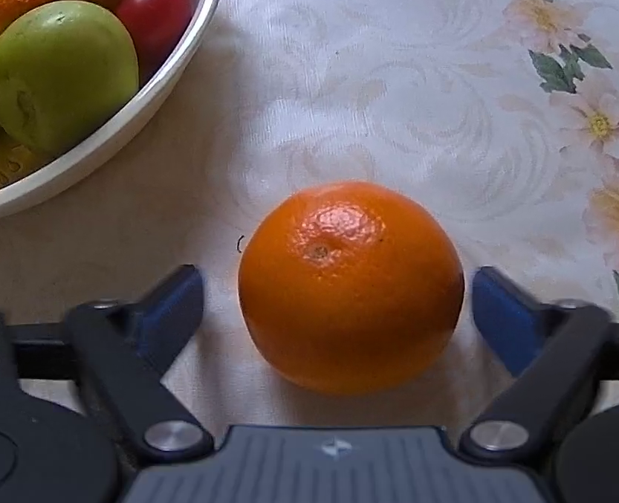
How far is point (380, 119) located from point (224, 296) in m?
0.083

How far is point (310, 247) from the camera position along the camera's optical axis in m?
0.127

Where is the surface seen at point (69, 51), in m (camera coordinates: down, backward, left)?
(-0.057, -0.148, 0.073)

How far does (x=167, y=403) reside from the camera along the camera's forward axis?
0.231ft

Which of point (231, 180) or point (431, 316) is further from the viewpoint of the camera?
point (231, 180)

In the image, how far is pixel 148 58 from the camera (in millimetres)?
182

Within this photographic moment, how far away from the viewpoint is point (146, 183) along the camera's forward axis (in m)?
0.186

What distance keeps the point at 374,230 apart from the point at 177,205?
83 mm

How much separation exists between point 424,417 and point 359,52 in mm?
138

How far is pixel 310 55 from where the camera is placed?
0.206 meters

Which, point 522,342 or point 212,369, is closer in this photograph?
point 522,342

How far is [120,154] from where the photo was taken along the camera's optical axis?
190 mm

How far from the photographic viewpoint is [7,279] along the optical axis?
0.568 feet

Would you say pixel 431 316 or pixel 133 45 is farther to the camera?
pixel 133 45

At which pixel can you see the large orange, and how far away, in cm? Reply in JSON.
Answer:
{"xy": [351, 285], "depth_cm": 12.5}

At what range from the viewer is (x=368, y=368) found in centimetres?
12.6

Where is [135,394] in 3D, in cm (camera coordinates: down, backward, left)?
(2.0, -7.2, 2.3)

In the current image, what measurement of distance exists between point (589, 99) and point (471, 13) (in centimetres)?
6.3
